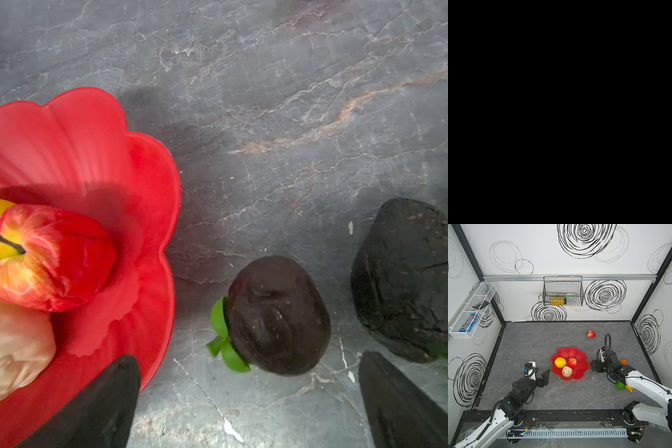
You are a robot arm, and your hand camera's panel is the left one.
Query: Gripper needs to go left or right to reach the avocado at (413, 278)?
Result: That's right.
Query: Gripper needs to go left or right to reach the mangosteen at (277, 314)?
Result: That's right.
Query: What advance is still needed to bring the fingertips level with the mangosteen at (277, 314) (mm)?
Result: Approximately 27 millimeters.
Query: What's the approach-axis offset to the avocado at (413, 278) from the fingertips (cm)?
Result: About 2.8 centimeters, forward only.
